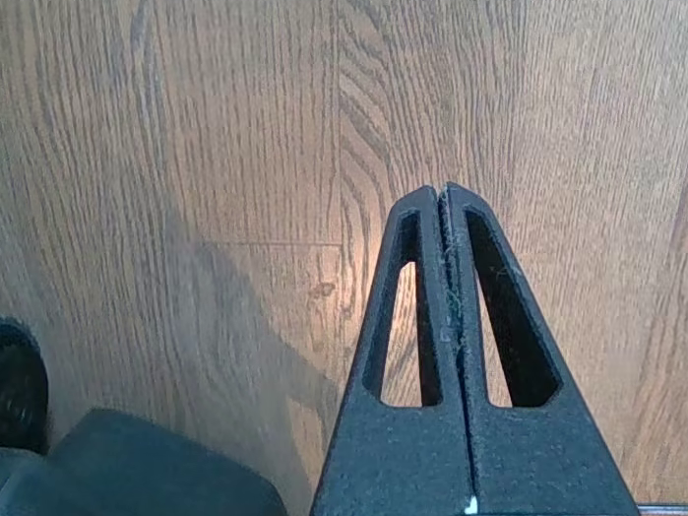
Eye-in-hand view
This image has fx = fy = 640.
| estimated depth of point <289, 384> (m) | 0.552 |
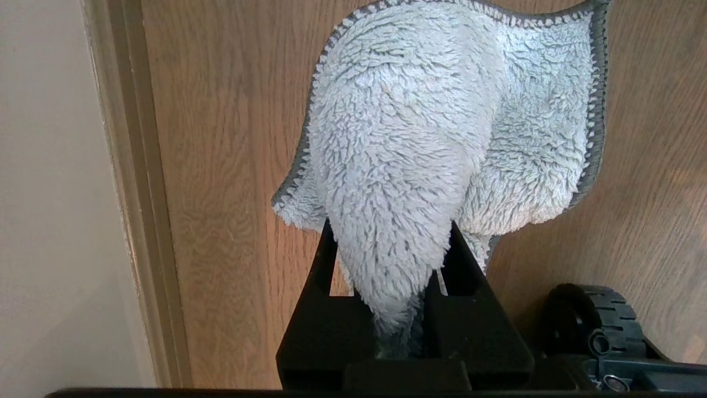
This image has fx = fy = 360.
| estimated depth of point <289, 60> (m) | 0.424 |
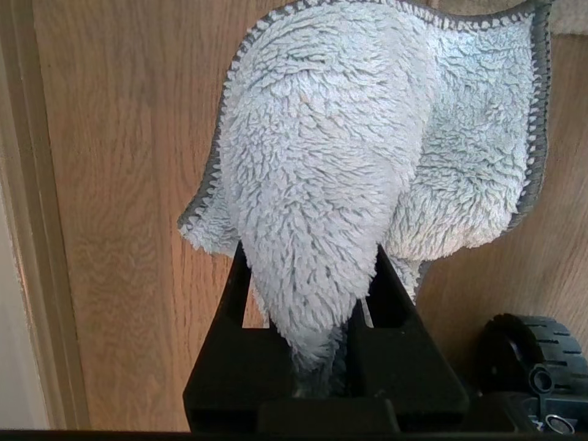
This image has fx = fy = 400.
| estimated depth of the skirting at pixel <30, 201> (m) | 0.403 |
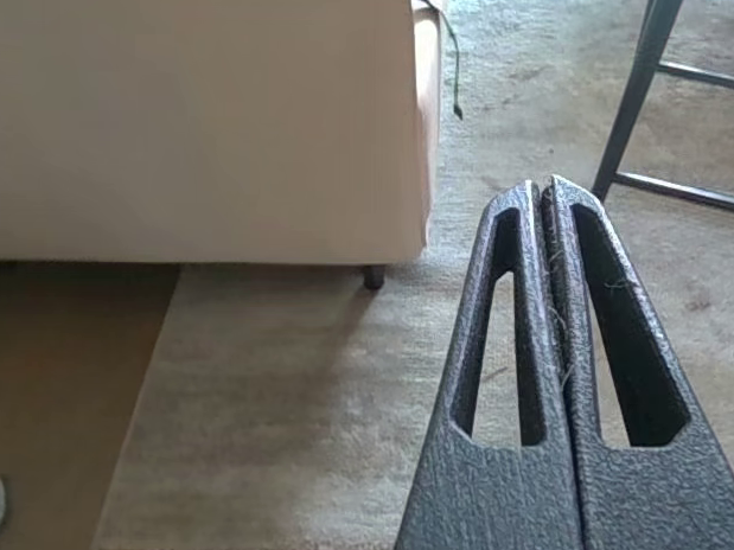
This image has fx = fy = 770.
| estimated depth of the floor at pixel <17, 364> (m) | 1.311 |
